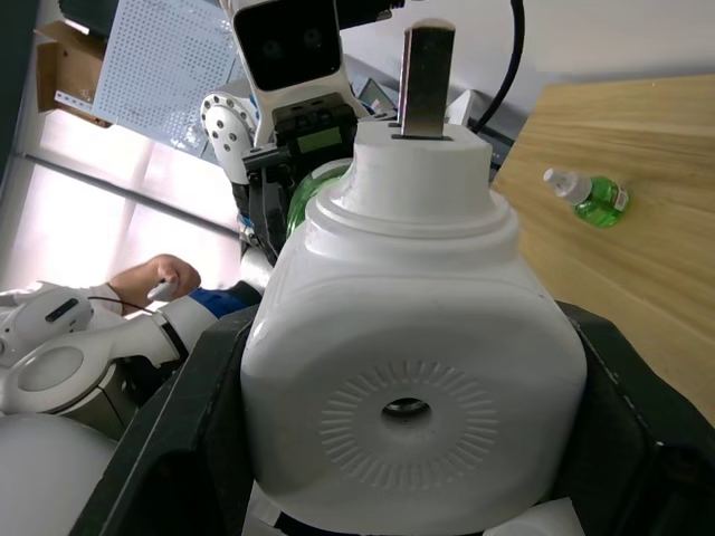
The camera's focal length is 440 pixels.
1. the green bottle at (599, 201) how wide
About 1.5 inches
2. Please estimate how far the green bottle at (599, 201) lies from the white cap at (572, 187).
About 1.2 inches
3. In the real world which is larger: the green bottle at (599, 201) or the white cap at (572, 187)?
The green bottle
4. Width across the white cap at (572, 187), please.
About 1.0 inches
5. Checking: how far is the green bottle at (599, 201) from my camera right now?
About 16.4 inches
